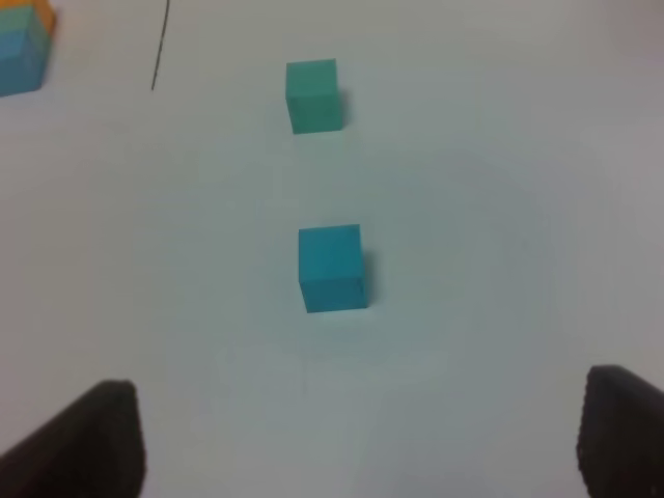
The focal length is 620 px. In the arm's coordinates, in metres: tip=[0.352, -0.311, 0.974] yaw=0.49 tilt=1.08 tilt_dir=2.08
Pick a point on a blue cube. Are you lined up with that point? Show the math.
Blue cube: at (330, 268)
Going straight down, the gripper lands: below the picture
Error right in the picture ≈ -0.009 m
Error up in the picture ≈ 0.183 m
Picture right, in the arm's axes = (cos(yaw), sin(yaw)) = (cos(0.49), sin(0.49)) = (0.882, 0.471)
Picture up, in the arm's axes = (-sin(yaw), cos(yaw)) = (-0.471, 0.882)
Move = error right · picture right + error up · picture up = -0.009 · (0.882, 0.471) + 0.183 · (-0.471, 0.882) = (-0.094, 0.157) m
Target = tip + move = (0.352, -0.311) + (-0.094, 0.157) = (0.258, -0.154) m
Length of the move = √((-0.094)² + 0.157²) = 0.183 m
Lined up (within 0.02 m)? 0.183 ≥ 0.02, so no
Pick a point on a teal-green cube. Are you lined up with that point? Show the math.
Teal-green cube: at (312, 95)
Going straight down, the gripper lands: below the picture
Error right in the picture ≈ -0.021 m
Error up in the picture ≈ 0.347 m
Picture right, in the arm's axes = (cos(yaw), sin(yaw)) = (cos(0.49), sin(0.49)) = (0.882, 0.471)
Picture up, in the arm's axes = (-sin(yaw), cos(yaw)) = (-0.471, 0.882)
Move = error right · picture right + error up · picture up = -0.021 · (0.882, 0.471) + 0.347 · (-0.471, 0.882) = (-0.182, 0.296) m
Target = tip + move = (0.352, -0.311) + (-0.182, 0.296) = (0.170, -0.015) m
Length of the move = √((-0.182)² + 0.296²) = 0.347 m
Lined up (within 0.02 m)? 0.347 ≥ 0.02, so no
